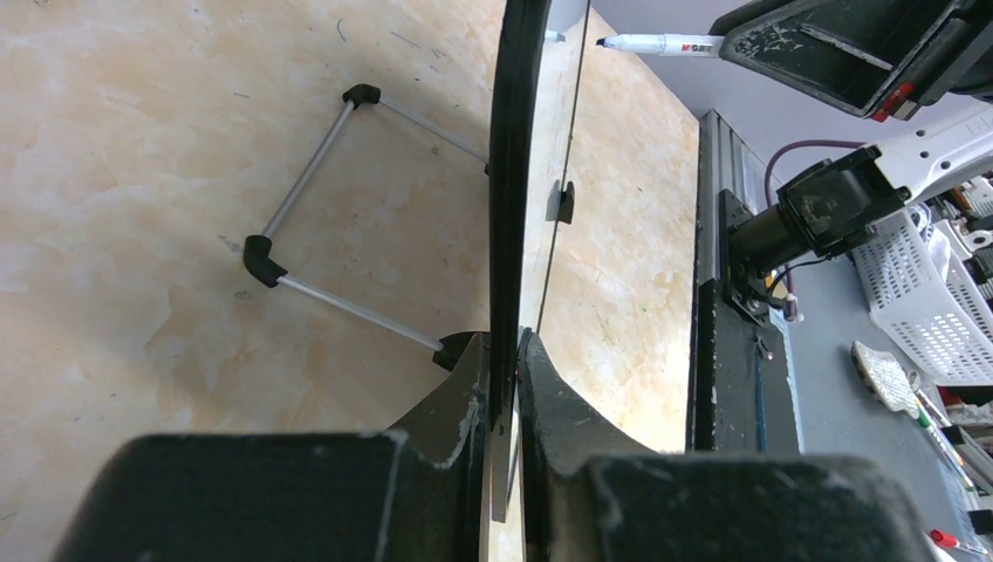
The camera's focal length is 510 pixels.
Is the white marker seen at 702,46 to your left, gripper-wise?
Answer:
No
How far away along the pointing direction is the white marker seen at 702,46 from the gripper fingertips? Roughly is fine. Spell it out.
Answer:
Sixteen centimetres
